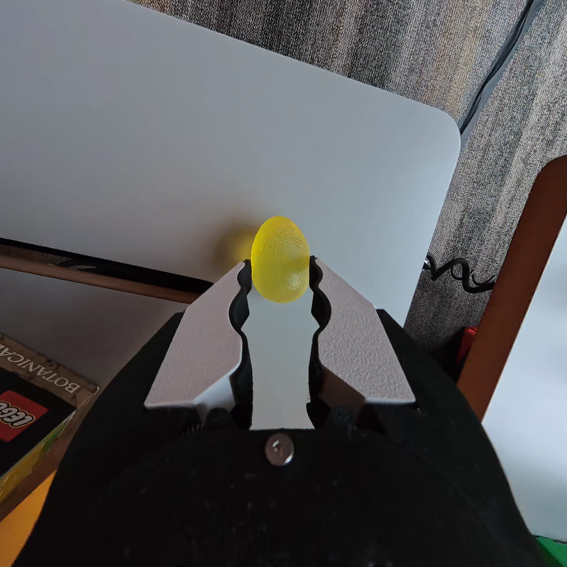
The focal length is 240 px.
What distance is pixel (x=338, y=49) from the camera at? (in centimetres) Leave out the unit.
78.4

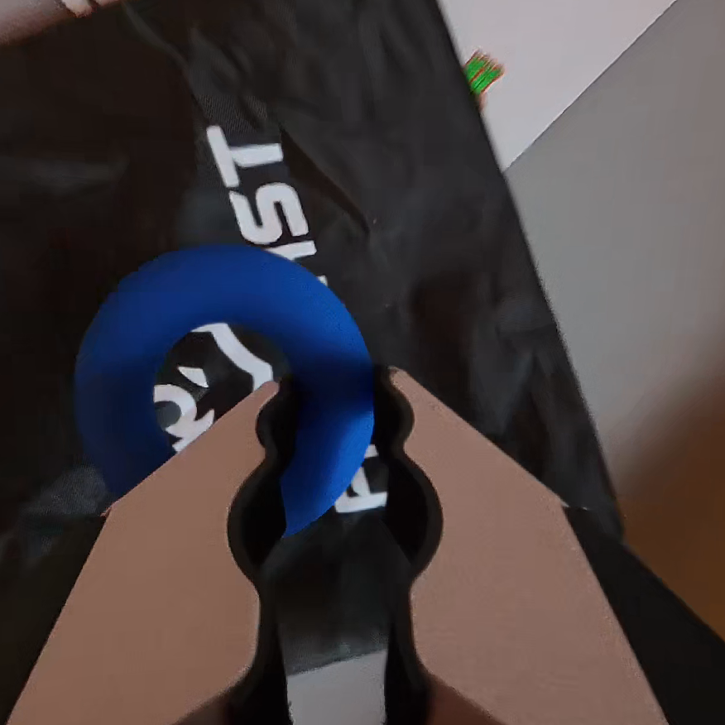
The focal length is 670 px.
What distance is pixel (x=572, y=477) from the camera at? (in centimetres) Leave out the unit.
19.0

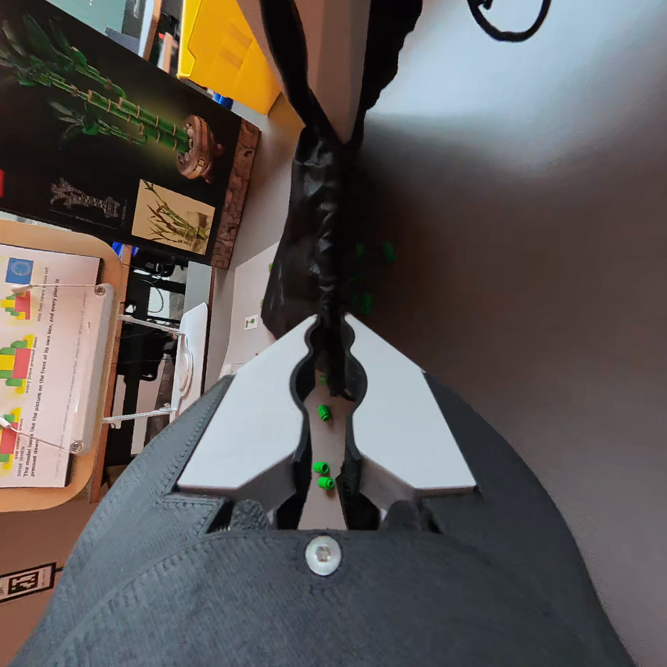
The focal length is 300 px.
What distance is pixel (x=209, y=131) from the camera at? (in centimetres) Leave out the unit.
37.9

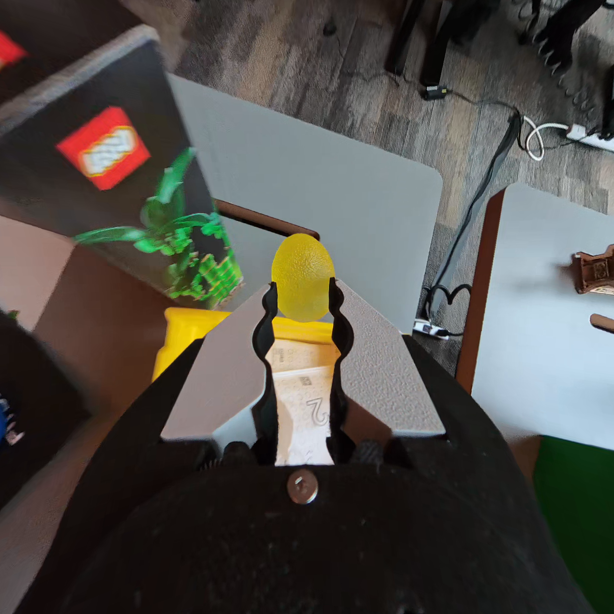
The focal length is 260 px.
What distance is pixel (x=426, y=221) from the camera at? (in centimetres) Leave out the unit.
36.9

